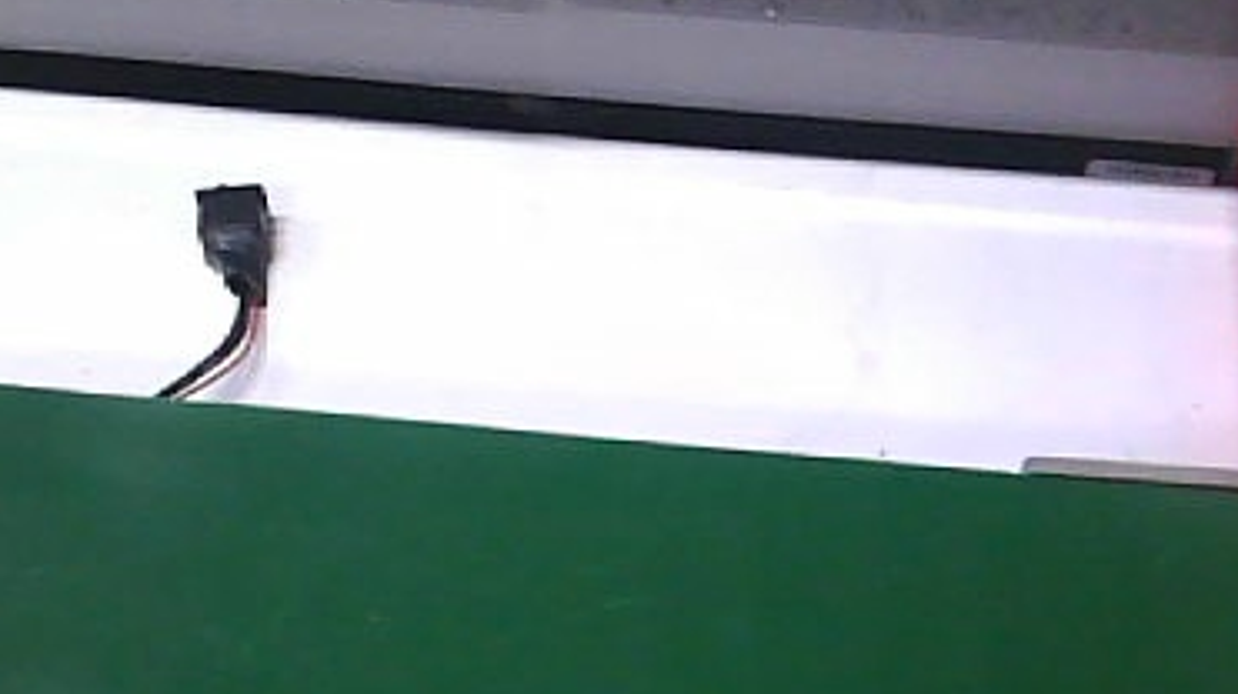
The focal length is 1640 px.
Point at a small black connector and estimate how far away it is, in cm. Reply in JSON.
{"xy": [235, 208], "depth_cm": 49.4}
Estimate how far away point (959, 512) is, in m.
0.358
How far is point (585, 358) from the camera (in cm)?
47.7
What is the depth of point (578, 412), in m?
0.466
